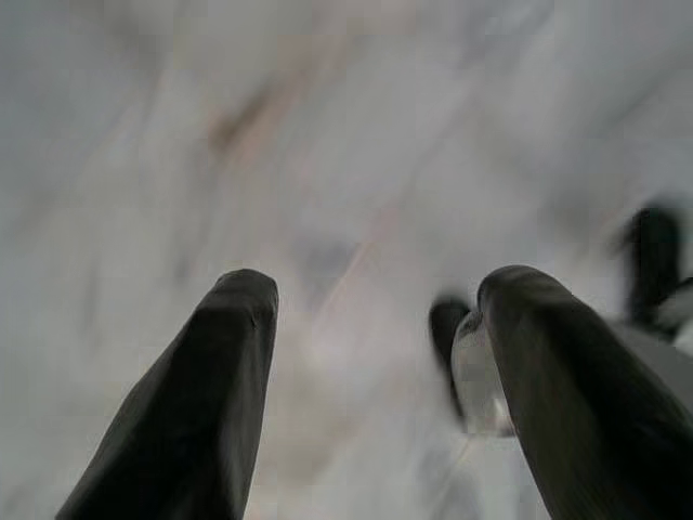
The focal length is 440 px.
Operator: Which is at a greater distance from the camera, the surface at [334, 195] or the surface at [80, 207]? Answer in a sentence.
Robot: Depth comparison of the surface at [334, 195] and the surface at [80, 207]: the farther is the surface at [80, 207].
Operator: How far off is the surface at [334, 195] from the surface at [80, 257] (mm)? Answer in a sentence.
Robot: The 3D distance between the surface at [80, 257] and the surface at [334, 195] comes to 520 millimetres.
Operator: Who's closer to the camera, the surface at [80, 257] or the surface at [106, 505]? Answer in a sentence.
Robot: In the comparison between the surface at [80, 257] and the surface at [106, 505], the closer to the camera is the surface at [106, 505].
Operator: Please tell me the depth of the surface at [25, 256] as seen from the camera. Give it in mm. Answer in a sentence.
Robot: The surface at [25, 256] has a depth from the camera of 841 millimetres.
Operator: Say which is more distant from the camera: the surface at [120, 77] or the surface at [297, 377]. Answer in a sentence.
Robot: Looking at the surface at [120, 77] and the surface at [297, 377], the one further back is the surface at [120, 77].
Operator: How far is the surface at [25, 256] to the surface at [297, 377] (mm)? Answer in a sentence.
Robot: The distance from the surface at [25, 256] to the surface at [297, 377] is 598 millimetres.
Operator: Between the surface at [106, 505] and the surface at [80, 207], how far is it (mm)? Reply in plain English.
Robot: Straight-line distance, the surface at [80, 207] to the surface at [106, 505]: 902 millimetres.
